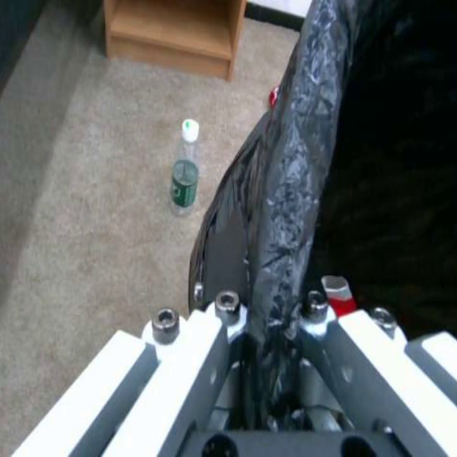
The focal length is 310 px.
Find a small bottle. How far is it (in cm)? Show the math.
Pixel: (185, 172)
Endpoints: (174, 166), (198, 168)
Apparent size = √((198 − 174)² + (168 − 166)²) = 24 px
Physical size ≈ 5.0 cm
Distance from the camera = focal length × physical size / apparent size = 310 × 5.0 / 24 = 64.6 cm
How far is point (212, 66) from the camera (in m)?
1.001
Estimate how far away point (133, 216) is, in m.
0.680
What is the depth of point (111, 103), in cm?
83.8
